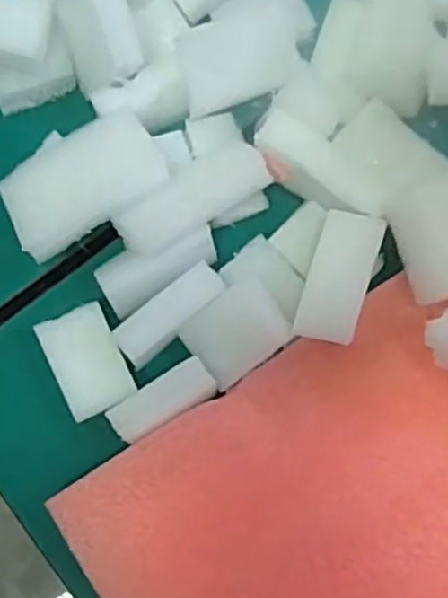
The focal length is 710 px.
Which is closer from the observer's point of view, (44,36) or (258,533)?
(258,533)

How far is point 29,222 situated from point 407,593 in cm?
20.4

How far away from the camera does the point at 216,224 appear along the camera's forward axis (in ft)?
1.006

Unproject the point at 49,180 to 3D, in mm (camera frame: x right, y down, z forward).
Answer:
(-69, -47, 285)

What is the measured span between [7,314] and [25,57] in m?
0.105

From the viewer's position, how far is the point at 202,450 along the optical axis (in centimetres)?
27.8

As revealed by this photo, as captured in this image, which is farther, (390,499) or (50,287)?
(50,287)

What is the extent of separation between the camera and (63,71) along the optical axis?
309 millimetres

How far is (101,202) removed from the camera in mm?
282

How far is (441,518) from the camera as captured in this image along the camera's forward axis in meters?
0.274

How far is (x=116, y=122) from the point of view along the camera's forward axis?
28.9 centimetres

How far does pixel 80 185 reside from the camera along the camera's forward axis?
0.284 m

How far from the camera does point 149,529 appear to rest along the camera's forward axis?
26.9 centimetres

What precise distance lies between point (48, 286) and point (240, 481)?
4.72 inches

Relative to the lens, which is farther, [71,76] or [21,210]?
[71,76]

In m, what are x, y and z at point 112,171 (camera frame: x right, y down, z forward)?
(-0.044, -0.049, 0.285)

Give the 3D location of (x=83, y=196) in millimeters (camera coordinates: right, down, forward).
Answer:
(-55, -40, 283)

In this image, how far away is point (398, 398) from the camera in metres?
0.283

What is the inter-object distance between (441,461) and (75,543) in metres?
0.147

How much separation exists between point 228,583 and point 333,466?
6.2 cm
